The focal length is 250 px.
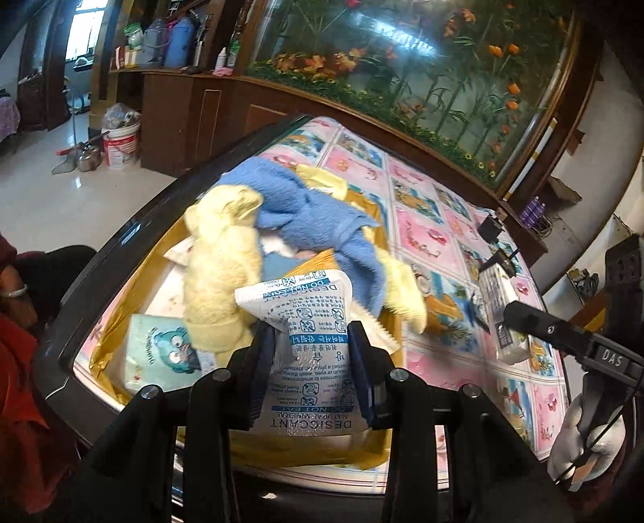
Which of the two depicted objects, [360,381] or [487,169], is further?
[487,169]

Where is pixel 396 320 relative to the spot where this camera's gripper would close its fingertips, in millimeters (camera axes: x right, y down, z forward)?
(66, 8, 47)

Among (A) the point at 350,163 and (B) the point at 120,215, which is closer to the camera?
(A) the point at 350,163

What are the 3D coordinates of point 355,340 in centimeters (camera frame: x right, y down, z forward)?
(1.8, 3.0, 9.5)

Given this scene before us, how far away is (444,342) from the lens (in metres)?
0.242

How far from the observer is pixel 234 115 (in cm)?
122.4

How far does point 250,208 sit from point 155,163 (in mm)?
1664

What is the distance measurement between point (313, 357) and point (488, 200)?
1.659 m

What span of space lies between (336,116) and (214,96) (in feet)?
2.304

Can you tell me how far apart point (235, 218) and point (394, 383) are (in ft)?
0.452

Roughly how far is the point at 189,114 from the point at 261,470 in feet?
5.059

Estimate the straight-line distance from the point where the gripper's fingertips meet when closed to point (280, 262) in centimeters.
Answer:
6.7

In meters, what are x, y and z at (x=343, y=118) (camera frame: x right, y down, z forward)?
(0.178, -0.772, 1.153)

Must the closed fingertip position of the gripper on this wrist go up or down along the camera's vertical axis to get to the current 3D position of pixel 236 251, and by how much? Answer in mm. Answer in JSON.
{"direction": "up", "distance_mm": 42}

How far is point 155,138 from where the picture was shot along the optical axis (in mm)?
1220

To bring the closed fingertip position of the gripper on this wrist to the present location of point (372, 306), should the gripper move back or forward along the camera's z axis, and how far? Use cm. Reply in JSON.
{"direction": "forward", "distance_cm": 5.4}

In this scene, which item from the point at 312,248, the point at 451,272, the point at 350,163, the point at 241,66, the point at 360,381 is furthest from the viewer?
the point at 241,66

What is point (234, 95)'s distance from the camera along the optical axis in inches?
44.62

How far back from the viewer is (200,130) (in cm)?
123.3

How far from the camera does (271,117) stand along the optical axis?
3.963 feet

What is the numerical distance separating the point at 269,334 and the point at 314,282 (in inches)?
1.27

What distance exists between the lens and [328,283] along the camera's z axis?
11.5 cm

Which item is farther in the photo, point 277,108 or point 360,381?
point 277,108

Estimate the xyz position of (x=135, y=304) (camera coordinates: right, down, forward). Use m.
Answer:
(-0.118, 0.027, 0.136)

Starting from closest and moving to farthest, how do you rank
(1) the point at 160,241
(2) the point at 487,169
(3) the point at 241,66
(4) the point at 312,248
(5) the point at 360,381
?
(5) the point at 360,381
(1) the point at 160,241
(4) the point at 312,248
(3) the point at 241,66
(2) the point at 487,169

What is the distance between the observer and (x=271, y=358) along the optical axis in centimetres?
9.3

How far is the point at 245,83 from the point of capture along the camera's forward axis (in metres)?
1.073
